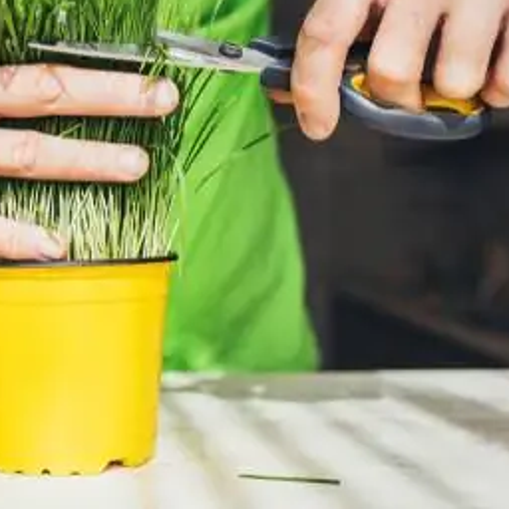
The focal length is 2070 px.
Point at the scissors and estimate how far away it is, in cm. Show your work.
Pixel: (279, 80)
Endpoints: (28, 44), (486, 124)
Size in the image = √((486 - 28)² + (124 - 44)²) = 465 px
Real size ≈ 20.9 cm
Distance from the camera = focal length × real size / size in the image = 2070 × 20.9 / 465 = 93.0 cm
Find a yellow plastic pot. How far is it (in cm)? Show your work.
Pixel: (62, 362)
Endpoints: (60, 263), (62, 474)
Size in the image = √((62 - 60)² + (474 - 263)²) = 211 px
Real size ≈ 9.0 cm
Distance from the camera = focal length × real size / size in the image = 2070 × 9.0 / 211 = 88.3 cm
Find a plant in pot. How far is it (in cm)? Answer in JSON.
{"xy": [118, 235], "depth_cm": 90.6}
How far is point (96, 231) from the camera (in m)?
0.900
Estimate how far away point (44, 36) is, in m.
0.906
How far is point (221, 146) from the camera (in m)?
1.185
